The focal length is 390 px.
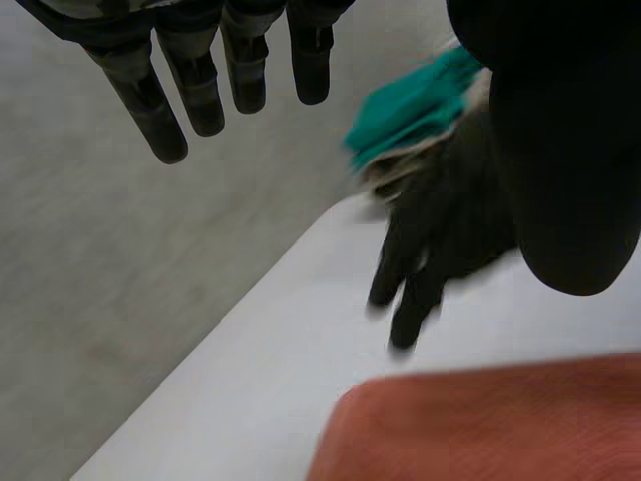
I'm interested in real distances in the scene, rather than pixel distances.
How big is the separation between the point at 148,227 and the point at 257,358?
0.321 meters

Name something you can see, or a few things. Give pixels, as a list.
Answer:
- towel [481,422]

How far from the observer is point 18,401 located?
0.526m

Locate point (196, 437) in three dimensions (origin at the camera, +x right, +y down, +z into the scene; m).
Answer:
(-0.145, 0.226, 0.455)

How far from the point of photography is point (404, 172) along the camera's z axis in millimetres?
630

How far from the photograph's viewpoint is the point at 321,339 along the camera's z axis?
0.488 m

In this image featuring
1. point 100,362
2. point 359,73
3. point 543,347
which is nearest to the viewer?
point 543,347

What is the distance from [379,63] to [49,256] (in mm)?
1114

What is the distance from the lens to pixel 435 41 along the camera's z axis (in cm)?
162.8

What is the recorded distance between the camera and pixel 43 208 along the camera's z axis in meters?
0.582

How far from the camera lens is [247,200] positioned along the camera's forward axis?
2.774 feet

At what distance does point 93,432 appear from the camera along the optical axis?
1.902 ft

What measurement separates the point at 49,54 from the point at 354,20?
907 millimetres

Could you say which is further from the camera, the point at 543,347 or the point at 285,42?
the point at 285,42

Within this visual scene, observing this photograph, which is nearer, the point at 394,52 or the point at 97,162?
the point at 97,162

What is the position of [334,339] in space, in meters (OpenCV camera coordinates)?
(0.015, 0.114, 0.472)

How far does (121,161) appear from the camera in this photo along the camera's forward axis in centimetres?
67.4

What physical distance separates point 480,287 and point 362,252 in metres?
0.261
